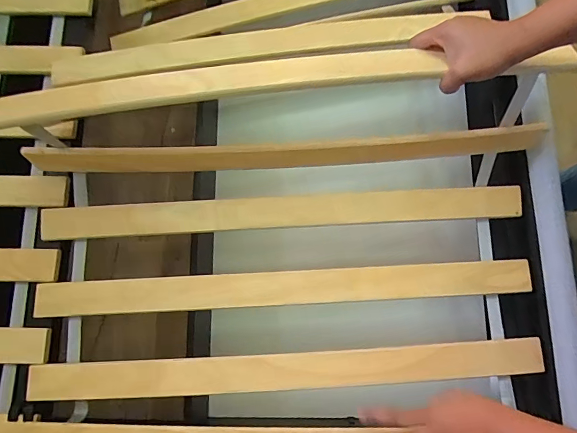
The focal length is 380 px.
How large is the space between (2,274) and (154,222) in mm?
232

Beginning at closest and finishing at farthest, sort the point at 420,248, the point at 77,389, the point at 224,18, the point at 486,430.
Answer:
1. the point at 486,430
2. the point at 77,389
3. the point at 224,18
4. the point at 420,248

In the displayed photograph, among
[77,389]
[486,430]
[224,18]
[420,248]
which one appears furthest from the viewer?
[420,248]

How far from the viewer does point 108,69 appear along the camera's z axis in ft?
2.02

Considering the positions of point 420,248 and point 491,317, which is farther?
point 420,248

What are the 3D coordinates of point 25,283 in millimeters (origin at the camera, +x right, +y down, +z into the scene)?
(-393, 99, 573)

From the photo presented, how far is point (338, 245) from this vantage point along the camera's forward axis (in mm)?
856

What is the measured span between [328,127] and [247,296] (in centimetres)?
50.9

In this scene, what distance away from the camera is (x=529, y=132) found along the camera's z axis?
0.54 meters

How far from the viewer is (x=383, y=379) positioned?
21.51 inches

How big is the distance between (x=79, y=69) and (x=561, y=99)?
1012 millimetres

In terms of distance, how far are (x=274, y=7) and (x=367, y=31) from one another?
215 millimetres

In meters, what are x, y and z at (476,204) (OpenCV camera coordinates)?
(0.295, -0.019, 0.603)

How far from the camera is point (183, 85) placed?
1.518 ft

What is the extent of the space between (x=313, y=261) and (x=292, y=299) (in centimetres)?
29.5

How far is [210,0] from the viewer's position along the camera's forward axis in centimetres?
82.2

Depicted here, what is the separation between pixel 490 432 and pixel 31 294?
0.64 meters

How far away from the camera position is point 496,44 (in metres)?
0.42

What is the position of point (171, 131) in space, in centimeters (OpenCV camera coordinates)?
(-26.1, -19.1, 85.8)

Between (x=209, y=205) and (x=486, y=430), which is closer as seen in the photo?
(x=486, y=430)

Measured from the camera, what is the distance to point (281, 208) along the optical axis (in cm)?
59.4

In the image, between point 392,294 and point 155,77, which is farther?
point 392,294

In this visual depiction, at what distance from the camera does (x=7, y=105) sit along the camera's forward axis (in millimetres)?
455
